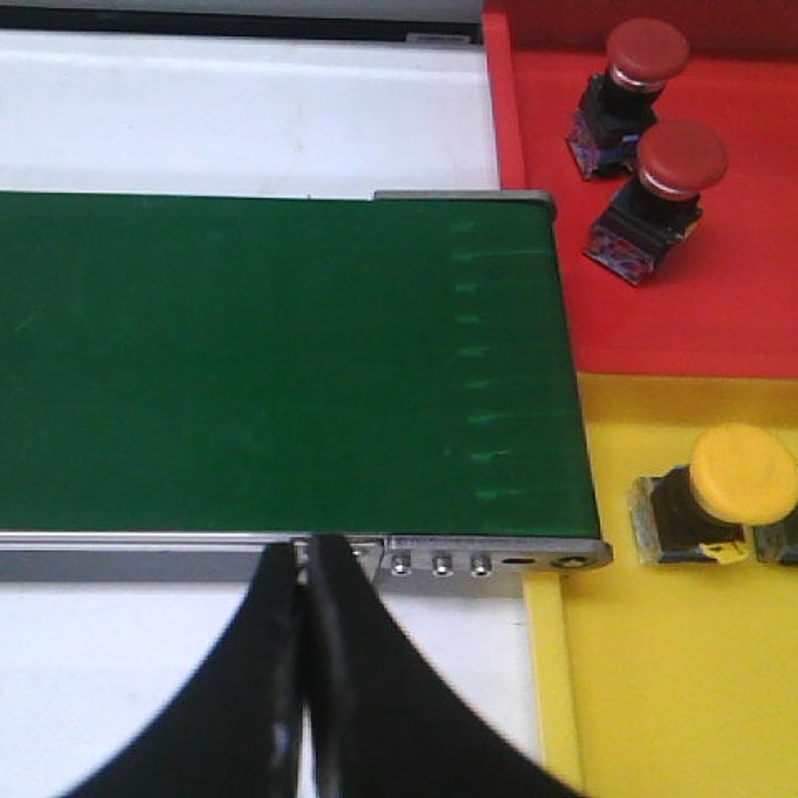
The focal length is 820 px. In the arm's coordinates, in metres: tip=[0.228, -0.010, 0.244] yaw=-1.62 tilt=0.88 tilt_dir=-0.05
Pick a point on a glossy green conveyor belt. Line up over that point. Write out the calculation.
Glossy green conveyor belt: at (2, 361)
Going straight down, the gripper lands at: (324, 758)
Gap right in the picture ≈ -0.120 m
Gap up in the picture ≈ 0.133 m
Picture right, in the arm's axes = (cos(yaw), sin(yaw)) = (cos(-1.62), sin(-1.62)) = (-0.049, -0.999)
Picture up, in the arm's axes = (-sin(yaw), cos(yaw)) = (0.999, -0.049)
Move = gap right × picture right + gap up × picture up = -0.120 × (-0.049, -0.999) + 0.133 × (0.999, -0.049) = (0.139, 0.113) m
Target = tip + move = (0.228, -0.010) + (0.139, 0.113) = (0.367, 0.103) m
Length of the move = √(0.139² + 0.113²) = 0.179 m
Lined up before the move (within 0.02 m)? 0.179 ≥ 0.02, so no
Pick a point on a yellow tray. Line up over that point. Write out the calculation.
Yellow tray: at (690, 677)
Going straight down, the gripper lands at: (324, 758)
Gap right in the picture ≈ 0.146 m
Gap up in the picture ≈ 0.028 m
Picture right, in the arm's axes = (cos(yaw), sin(yaw)) = (cos(-1.62), sin(-1.62)) = (-0.049, -0.999)
Picture up, in the arm's axes = (-sin(yaw), cos(yaw)) = (0.999, -0.049)
Move = gap right × picture right + gap up × picture up = 0.146 × (-0.049, -0.999) + 0.028 × (0.999, -0.049) = (0.021, -0.147) m
Target = tip + move = (0.228, -0.010) + (0.021, -0.147) = (0.249, -0.157) m
Length of the move = √(0.021² + (-0.147)²) = 0.148 m
Lined up before the move (within 0.02 m)? 0.148 ≥ 0.02, so no
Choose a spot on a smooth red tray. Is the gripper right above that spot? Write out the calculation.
Smooth red tray: at (742, 303)
Going straight down, the gripper lands at: (324, 758)
Gap right in the picture ≈ 0.211 m
Gap up in the picture ≈ 0.203 m
Picture right, in the arm's axes = (cos(yaw), sin(yaw)) = (cos(-1.62), sin(-1.62)) = (-0.049, -0.999)
Picture up, in the arm's axes = (-sin(yaw), cos(yaw)) = (0.999, -0.049)
Move = gap right × picture right + gap up × picture up = 0.211 × (-0.049, -0.999) + 0.203 × (0.999, -0.049) = (0.192, -0.221) m
Target = tip + move = (0.228, -0.010) + (0.192, -0.221) = (0.420, -0.231) m
Length of the move = √(0.192² + (-0.221)²) = 0.293 m
Lined up (within 0.02 m)? 0.293 ≥ 0.02, so no
